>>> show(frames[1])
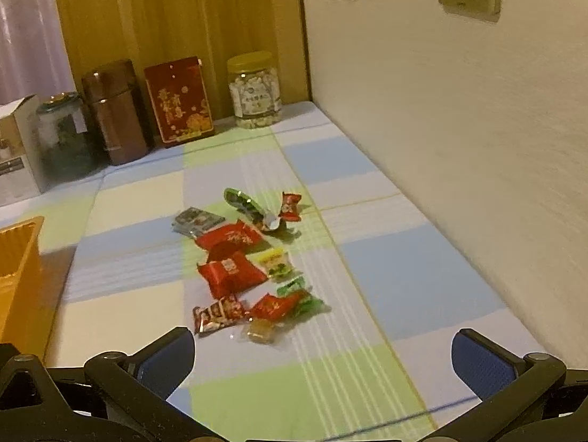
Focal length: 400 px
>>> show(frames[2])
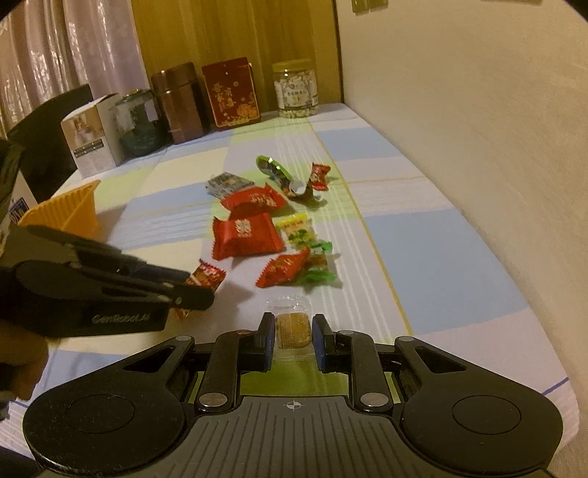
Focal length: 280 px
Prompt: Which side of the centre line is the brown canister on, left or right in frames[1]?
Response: Left.

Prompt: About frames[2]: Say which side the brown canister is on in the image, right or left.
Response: Left.

